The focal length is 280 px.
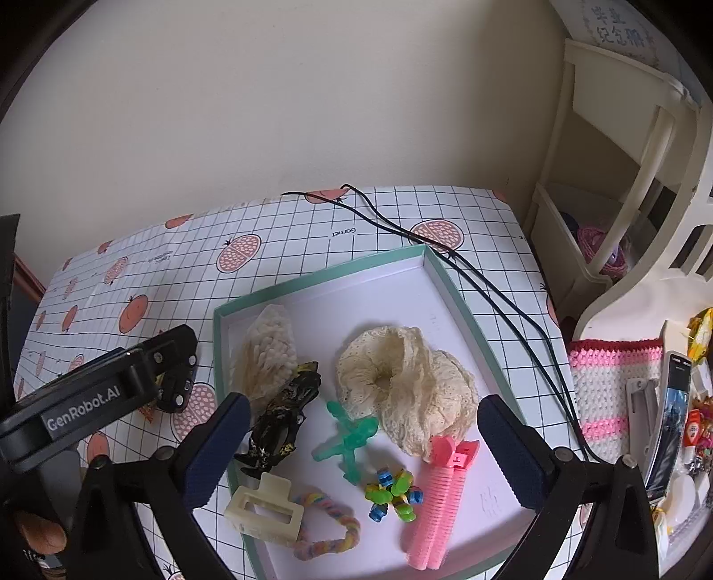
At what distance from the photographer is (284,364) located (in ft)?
0.654

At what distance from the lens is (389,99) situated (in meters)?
0.298

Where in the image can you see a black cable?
[493, 300]

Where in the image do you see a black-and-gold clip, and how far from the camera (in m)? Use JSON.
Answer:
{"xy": [281, 415], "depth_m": 0.192}

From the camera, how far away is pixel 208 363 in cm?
25.9

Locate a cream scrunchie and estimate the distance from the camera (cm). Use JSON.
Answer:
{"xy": [401, 379], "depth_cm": 17.6}

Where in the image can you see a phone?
[673,415]

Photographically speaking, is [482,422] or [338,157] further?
[338,157]

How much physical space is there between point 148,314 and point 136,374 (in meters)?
0.324

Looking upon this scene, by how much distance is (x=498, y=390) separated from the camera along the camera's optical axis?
20.1 centimetres

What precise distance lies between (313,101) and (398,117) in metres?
0.126

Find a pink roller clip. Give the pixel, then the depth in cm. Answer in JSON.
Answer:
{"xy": [441, 491], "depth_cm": 15.7}

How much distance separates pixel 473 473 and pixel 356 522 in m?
0.100

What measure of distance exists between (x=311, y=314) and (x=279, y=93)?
1.069 ft

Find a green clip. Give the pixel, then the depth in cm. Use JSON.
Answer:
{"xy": [348, 437], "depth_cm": 19.4}

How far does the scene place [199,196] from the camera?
0.433 m

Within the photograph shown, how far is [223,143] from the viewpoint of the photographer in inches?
13.73

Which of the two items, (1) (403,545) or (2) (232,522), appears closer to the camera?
(2) (232,522)

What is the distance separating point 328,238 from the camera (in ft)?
1.101

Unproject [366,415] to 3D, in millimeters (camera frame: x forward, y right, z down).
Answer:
(199, 4, 77)

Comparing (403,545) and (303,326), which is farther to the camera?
(303,326)

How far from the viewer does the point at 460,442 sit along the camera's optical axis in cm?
18.2

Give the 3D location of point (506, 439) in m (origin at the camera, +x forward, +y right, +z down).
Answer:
(0.078, 0.050, 0.043)
